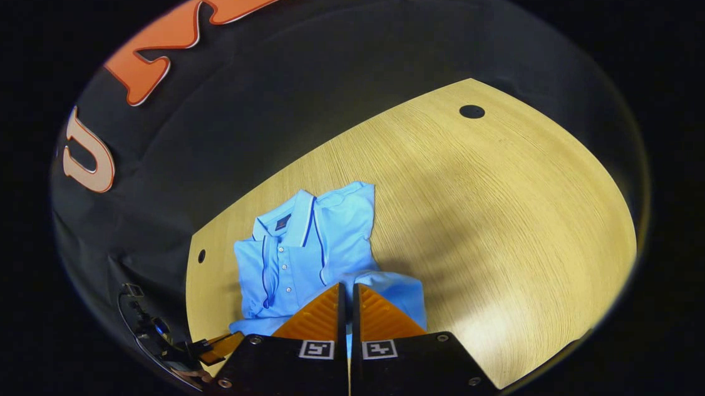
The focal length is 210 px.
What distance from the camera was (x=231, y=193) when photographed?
0.499 m

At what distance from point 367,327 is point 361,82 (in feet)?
1.389

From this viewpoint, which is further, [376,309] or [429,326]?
[429,326]

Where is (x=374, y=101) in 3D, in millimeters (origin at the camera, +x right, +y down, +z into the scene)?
(50, -243, 398)

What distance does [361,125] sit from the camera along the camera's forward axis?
442mm

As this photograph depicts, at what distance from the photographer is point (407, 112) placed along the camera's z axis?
399mm

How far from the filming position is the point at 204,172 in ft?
1.279

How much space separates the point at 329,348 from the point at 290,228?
1.003 ft

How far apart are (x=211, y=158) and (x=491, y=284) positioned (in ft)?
1.839

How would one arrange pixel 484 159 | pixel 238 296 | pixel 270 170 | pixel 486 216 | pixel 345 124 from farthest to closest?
pixel 270 170 > pixel 345 124 > pixel 238 296 > pixel 484 159 > pixel 486 216

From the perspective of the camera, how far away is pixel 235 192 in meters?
0.502

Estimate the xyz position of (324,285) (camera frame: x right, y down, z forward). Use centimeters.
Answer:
(-3.9, 14.3, 26.1)

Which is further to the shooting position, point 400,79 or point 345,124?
point 345,124

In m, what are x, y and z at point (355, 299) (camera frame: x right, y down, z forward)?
(0.003, 0.074, 0.115)

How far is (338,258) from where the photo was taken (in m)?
0.272

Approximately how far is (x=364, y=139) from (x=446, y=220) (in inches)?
10.31

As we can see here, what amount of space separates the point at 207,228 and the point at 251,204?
0.259 m

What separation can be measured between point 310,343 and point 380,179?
29.7 cm

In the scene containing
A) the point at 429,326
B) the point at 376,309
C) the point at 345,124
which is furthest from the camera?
the point at 345,124

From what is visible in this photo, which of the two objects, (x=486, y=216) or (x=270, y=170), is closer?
(x=486, y=216)

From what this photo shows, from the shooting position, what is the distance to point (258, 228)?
1.288ft

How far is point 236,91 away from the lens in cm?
25.8

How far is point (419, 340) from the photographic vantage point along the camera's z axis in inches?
2.44
